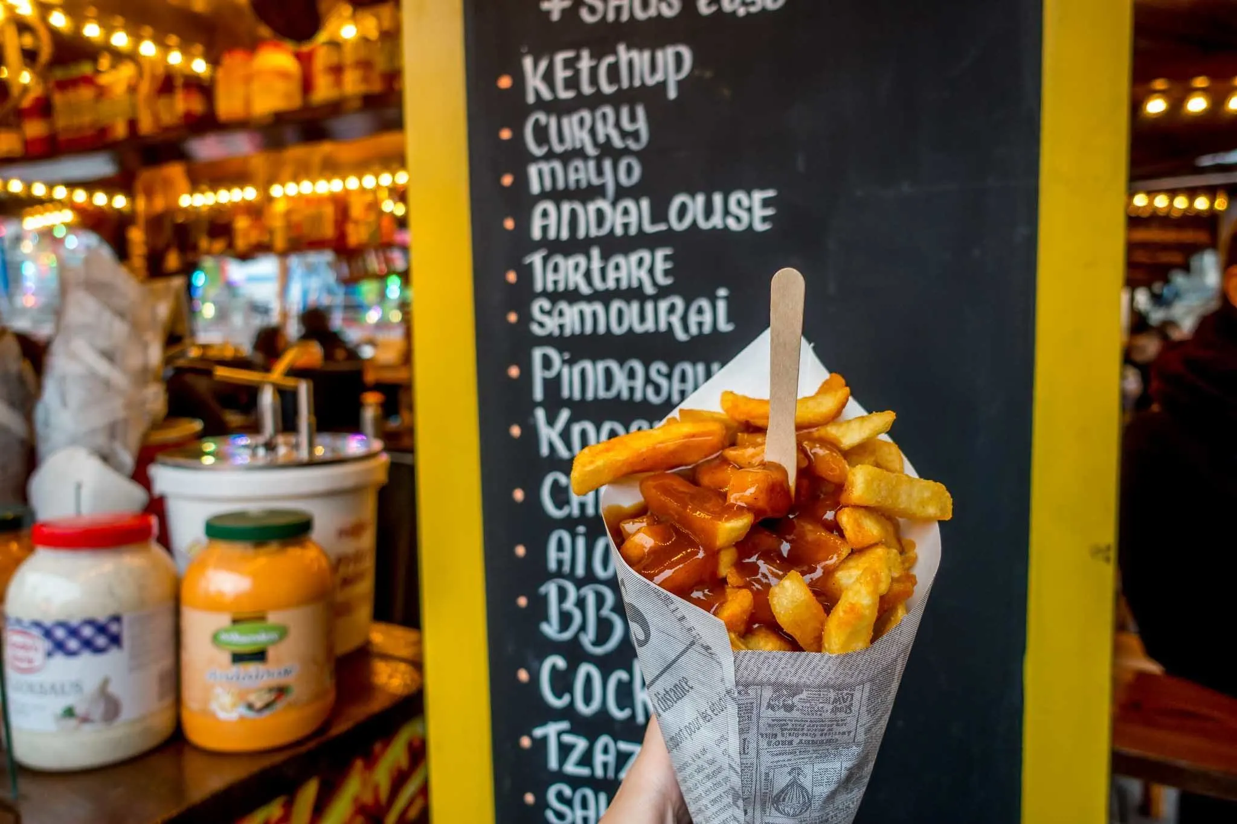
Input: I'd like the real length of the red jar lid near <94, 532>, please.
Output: 86 mm
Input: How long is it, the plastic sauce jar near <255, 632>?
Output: 173 mm
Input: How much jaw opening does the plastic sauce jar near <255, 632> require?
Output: 109 mm
